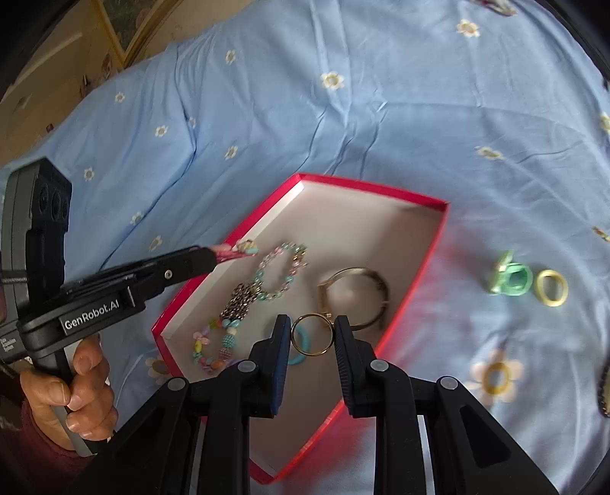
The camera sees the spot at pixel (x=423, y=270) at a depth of 16.7 cm.
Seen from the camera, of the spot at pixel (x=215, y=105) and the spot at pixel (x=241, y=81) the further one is the spot at pixel (x=215, y=105).
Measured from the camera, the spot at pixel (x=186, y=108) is 61.8 cm away.
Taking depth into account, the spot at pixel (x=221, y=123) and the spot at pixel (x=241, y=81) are 15.3 cm apart.
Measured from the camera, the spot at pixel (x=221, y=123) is 57.8 cm away.
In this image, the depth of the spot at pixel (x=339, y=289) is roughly 21.3 cm.
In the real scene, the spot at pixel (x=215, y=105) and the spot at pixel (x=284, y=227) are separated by 56.5 cm, point to point.
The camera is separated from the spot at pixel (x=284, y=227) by 29.4 cm.
